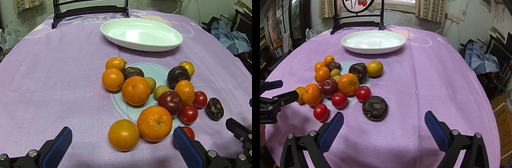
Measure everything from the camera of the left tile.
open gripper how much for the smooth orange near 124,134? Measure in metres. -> 0.037 metres
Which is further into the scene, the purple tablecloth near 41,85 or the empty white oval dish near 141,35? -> The empty white oval dish
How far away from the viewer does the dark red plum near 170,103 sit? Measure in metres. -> 0.158 metres
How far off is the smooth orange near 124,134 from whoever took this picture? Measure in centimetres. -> 12.8 centimetres
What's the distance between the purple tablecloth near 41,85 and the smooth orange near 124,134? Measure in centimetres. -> 19.1 centimetres
